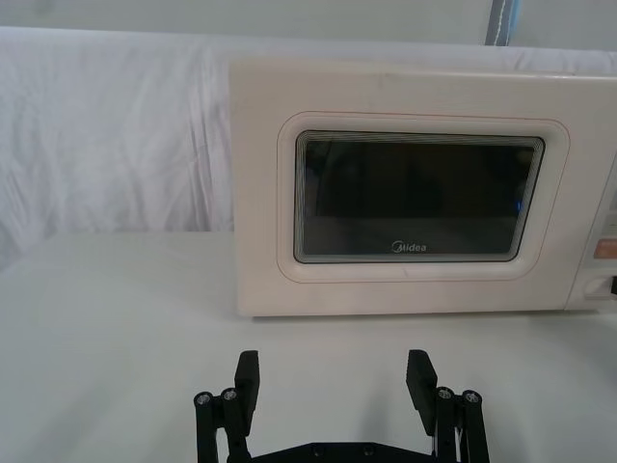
Please give distance of the point at x=141, y=225 from the point at x=589, y=110. Report lengths in centimetres. No need to be exact. Don't use digits. sixty-seven centimetres
Quick one: the point at x=172, y=117 or the point at x=560, y=86, which is farther out from the camera? the point at x=172, y=117
With the point at x=444, y=260 as zero, what's the depth of the point at x=181, y=40, in centimetres? No need to be exact. Don't use digits. twenty-one centimetres
Give the depth of the point at x=507, y=140 relative to the camera. Report lengths in centimetres. No need to be exact. Don't use digits. thirty-four centimetres
distance camera the point at x=589, y=110
Report lengths in centimetres. No need to be exact. Don't use digits. thirty-three centimetres
What's the distance from my viewpoint to the point at x=141, y=225, in centimetres? No need to be exact. Don't use digits. seventy centimetres
How far does the point at x=444, y=260 sit from the point at x=172, y=117, in centimetres? No need to be exact. Don't use digits. fifty centimetres
